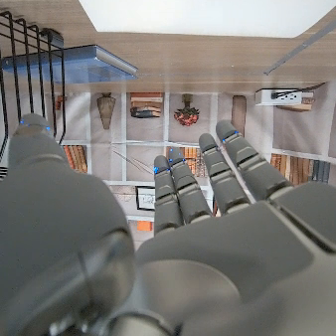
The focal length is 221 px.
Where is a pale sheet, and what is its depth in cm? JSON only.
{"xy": [215, 3], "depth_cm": 25.9}
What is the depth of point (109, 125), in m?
0.898
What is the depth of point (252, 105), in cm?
84.4
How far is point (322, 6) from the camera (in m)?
0.259
